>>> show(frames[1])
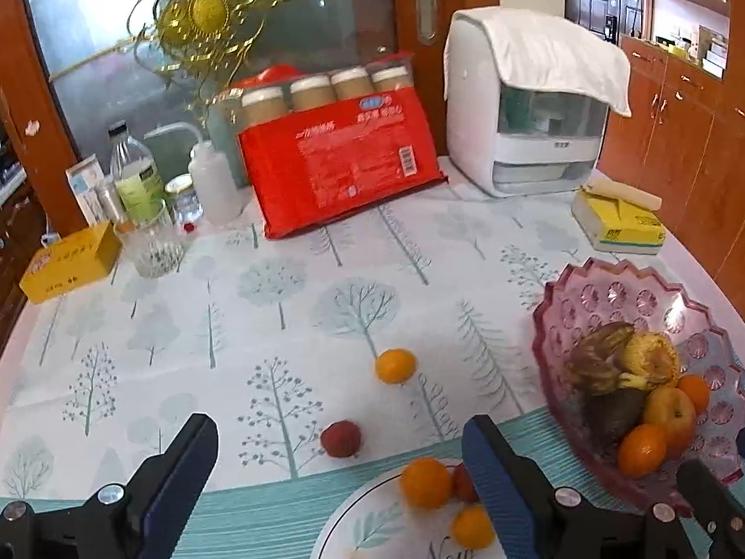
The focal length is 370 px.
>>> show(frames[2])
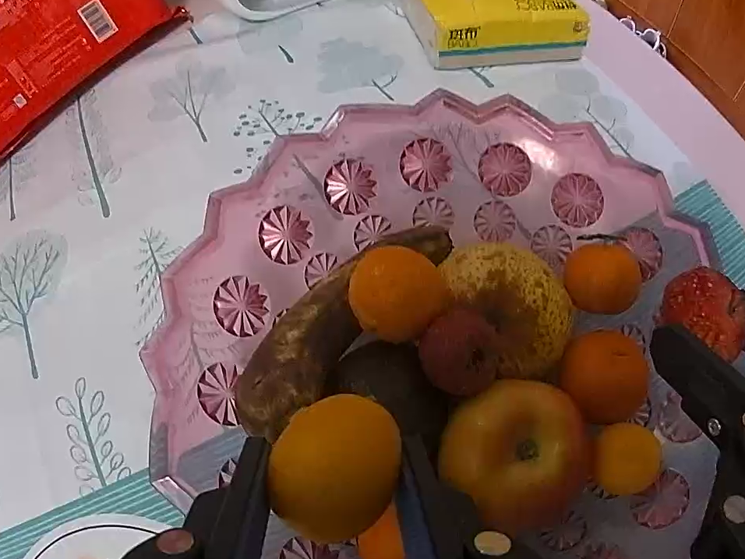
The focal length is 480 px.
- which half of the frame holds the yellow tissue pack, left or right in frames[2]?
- Right.
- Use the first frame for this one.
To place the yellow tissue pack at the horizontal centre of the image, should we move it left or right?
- Left.
